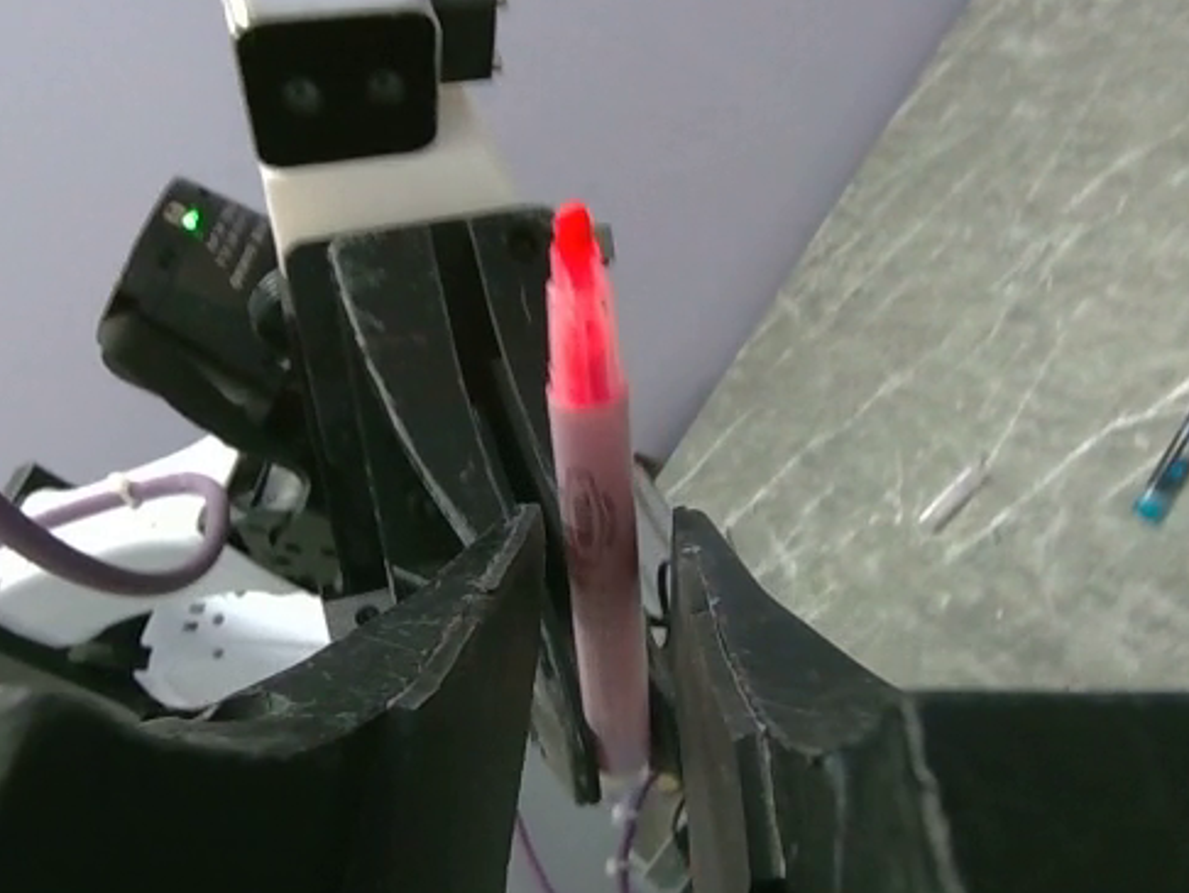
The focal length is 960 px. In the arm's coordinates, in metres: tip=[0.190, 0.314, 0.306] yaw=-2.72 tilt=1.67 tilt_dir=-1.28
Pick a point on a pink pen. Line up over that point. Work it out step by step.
Pink pen: at (588, 395)
Where the gripper would land: right of the picture
Gap right in the picture ≈ 0.026 m, ignoring height (the point only appears left of the landing spot because of the viewpoint)
Gap up in the picture ≈ -0.006 m
Picture right, in the arm's axes = (cos(yaw), sin(yaw)) = (cos(-2.72), sin(-2.72)) = (-0.912, -0.409)
Picture up, in the arm's axes = (-sin(yaw), cos(yaw)) = (0.409, -0.912)
Move = gap right * picture right + gap up * picture up = 0.026 * (-0.912, -0.409) + (-0.006) * (0.409, -0.912) = (-0.026, -0.005) m
Goal = tip + move = (0.190, 0.314) + (-0.026, -0.005) = (0.164, 0.309) m
Distance to move = sqrt((-0.026)^2 + (-0.005)^2) = 0.026 m
Lined up before the move (within 0.02 m)? 0.026 >= 0.02, so no
